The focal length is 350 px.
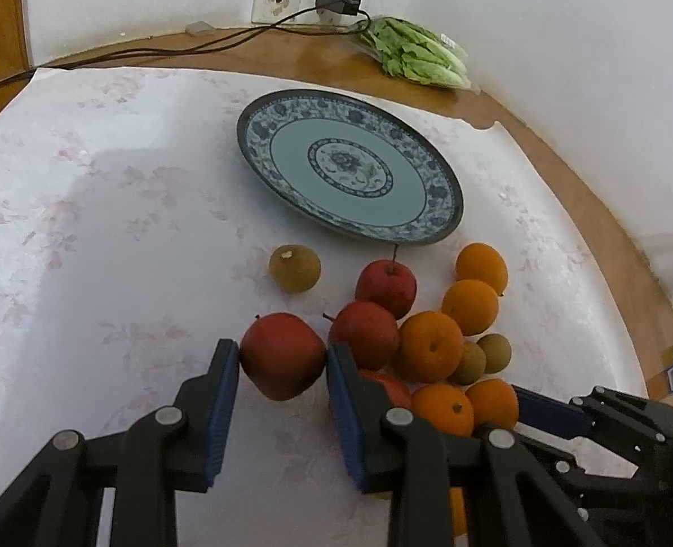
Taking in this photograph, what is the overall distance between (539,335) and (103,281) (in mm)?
286

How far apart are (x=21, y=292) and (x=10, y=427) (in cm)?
6.8

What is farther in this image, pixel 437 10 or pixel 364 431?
pixel 437 10

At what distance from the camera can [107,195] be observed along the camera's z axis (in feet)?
0.541

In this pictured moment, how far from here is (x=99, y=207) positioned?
6.24 inches

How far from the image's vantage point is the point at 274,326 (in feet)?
0.385

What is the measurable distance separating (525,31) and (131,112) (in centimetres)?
70.6

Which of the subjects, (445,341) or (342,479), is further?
(445,341)

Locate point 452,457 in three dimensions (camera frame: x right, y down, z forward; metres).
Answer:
(0.030, 0.044, 0.072)

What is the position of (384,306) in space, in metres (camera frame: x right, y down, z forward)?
(0.023, 0.016, 0.165)

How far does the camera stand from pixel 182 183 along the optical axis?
0.623 ft

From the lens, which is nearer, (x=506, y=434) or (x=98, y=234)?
(x=506, y=434)

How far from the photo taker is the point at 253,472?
0.120m

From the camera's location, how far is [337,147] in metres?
0.259

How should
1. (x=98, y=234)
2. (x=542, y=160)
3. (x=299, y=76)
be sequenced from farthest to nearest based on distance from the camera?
1. (x=542, y=160)
2. (x=299, y=76)
3. (x=98, y=234)

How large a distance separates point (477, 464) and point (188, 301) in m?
0.137

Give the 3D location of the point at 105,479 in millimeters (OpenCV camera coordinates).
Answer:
(-52, 50, 57)

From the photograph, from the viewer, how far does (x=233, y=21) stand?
15.67 inches

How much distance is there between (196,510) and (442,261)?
0.672ft

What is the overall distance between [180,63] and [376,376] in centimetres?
36.3

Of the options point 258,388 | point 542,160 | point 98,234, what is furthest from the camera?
point 542,160

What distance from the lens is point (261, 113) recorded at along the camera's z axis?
0.784 ft

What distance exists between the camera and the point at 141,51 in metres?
0.293
